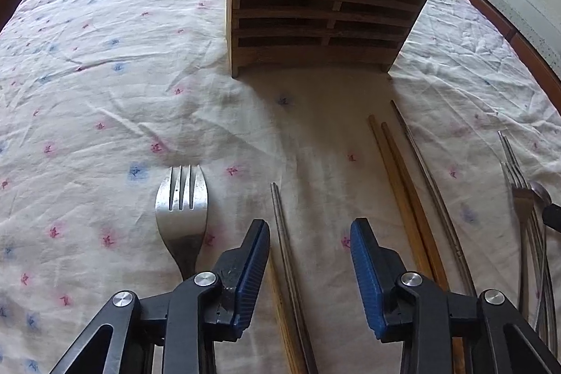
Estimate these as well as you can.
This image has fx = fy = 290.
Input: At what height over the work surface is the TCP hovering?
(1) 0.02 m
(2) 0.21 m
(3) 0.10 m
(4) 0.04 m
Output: (1)
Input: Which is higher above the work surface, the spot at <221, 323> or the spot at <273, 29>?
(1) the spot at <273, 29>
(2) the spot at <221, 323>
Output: (2)
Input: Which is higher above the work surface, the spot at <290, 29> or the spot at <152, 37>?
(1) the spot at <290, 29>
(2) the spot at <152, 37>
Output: (1)
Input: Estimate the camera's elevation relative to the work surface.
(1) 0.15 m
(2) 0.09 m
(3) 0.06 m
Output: (1)
